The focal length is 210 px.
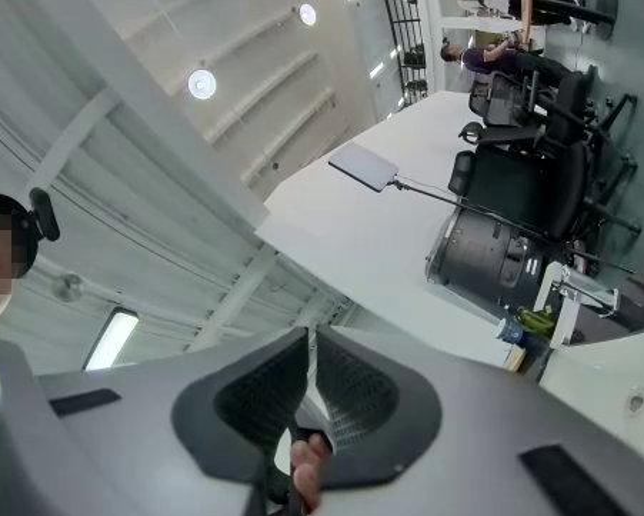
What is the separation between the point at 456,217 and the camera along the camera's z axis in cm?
144.1

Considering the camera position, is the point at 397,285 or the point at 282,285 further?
the point at 282,285

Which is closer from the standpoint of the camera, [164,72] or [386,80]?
[164,72]

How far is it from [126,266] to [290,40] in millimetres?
6520

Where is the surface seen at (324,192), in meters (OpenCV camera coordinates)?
(0.038, -0.764, 2.435)

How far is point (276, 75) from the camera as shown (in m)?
4.381

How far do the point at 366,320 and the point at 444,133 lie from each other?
11.410 ft

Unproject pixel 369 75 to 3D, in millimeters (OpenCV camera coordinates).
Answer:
(1543, -5500, 5123)

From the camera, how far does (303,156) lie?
642.2 centimetres

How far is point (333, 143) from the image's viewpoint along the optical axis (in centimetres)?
695.1

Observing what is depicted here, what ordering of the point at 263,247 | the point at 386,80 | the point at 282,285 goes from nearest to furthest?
the point at 263,247 → the point at 282,285 → the point at 386,80

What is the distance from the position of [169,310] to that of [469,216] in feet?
8.620

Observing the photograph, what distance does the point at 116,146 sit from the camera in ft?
2.961

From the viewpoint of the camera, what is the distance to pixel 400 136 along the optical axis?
2.791 metres

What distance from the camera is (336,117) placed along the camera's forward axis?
659.2 centimetres

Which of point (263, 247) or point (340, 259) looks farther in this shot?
point (263, 247)

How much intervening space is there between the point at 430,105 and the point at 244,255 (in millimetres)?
3994

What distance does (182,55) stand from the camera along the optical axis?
2562 mm

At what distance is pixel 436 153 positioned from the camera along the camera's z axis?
2374 millimetres

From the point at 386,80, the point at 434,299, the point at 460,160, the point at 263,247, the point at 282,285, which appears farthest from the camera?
the point at 386,80

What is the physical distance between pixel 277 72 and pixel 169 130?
533.8cm

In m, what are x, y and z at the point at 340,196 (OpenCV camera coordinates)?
(0.207, -0.664, 2.276)

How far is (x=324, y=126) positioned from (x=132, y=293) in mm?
7089
